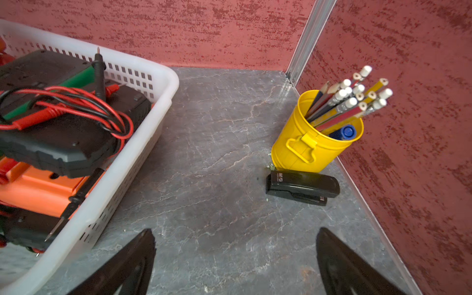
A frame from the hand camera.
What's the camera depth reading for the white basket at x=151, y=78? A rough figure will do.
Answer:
roughly 250 mm
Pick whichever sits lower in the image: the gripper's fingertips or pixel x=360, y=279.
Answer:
pixel x=360, y=279
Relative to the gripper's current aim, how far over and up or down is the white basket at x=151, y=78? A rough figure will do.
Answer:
left 126 mm / up 59 mm
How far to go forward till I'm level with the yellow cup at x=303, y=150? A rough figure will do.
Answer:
roughly 142 mm
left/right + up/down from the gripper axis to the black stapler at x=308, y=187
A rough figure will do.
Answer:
right 108 mm / down 73 mm
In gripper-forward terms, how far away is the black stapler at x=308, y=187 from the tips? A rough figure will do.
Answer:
roughly 128 mm
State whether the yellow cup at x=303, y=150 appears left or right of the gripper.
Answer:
right
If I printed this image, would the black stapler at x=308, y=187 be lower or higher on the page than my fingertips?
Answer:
higher
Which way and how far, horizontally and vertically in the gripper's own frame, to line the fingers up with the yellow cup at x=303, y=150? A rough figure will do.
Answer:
right 97 mm / down 22 mm
